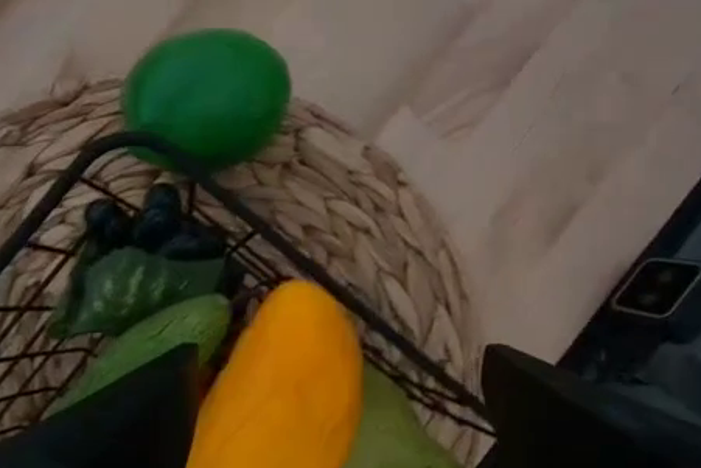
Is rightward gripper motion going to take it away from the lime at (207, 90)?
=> Yes
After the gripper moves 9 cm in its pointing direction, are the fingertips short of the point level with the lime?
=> Yes
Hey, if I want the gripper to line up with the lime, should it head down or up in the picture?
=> Up
